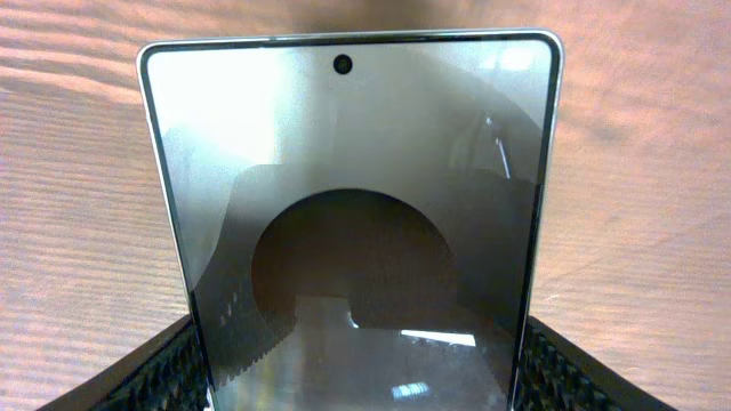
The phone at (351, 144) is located 5.2cm from the end effector's fingertips.
